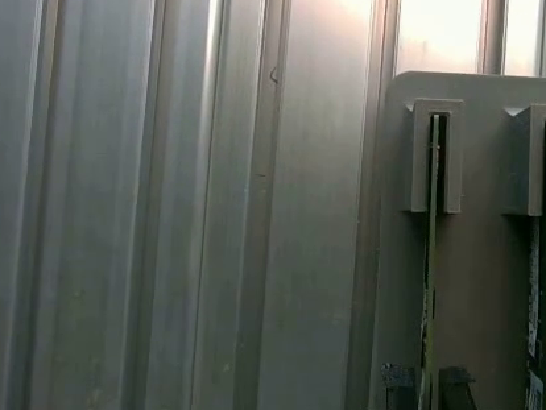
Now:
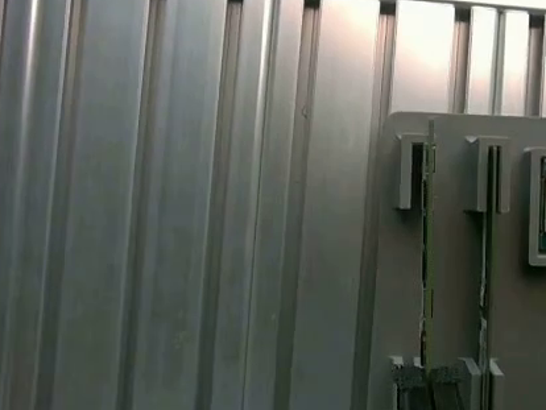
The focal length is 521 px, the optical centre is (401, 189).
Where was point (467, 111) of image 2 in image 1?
[505, 74]
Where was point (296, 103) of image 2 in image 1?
[261, 63]
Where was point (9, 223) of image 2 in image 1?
out of view
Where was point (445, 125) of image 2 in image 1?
[475, 93]
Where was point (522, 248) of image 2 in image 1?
out of view
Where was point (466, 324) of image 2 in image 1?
[506, 380]
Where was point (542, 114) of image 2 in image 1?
out of view
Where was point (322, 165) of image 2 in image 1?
[298, 151]
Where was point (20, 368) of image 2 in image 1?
out of view
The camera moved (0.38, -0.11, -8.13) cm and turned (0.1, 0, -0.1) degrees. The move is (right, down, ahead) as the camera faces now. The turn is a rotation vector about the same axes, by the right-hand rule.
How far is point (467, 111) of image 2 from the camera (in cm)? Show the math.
In image 1: (505, 74)
Lens distortion: small
With the camera's turn undone = (505, 74) rotated by (-0.1, 0, 0.1) degrees = (505, 75)
Parallax in x = 505 - 467 = 38 px
Pixels from centre = 505 - 401 = 104 px
Depth = (focal length · move right - pixels from centre · move ahead) / parallax = (521 · 0.38 - 104 · (-8.13)) / 38 = (197.98 - (-845.52)) / 38 = 1043.5 / 38 = 27.5 cm
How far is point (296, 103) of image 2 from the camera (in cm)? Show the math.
In image 1: (261, 63)
Lens distortion: small
With the camera's turn undone = (261, 63) rotated by (-0.1, 0, 0.1) degrees = (261, 64)
Parallax in y = 64 - 103 = -39 px
Pixels from centre = 64 - 189 = -125 px
Depth = (focal length · move down - pixels from centre · move ahead) / parallax = (521 · (-0.11) - (-125) · (-8.13)) / (-39) = (-57.31 - 1016.25) / (-39) = -1073.56 / (-39) = 27.5 cm
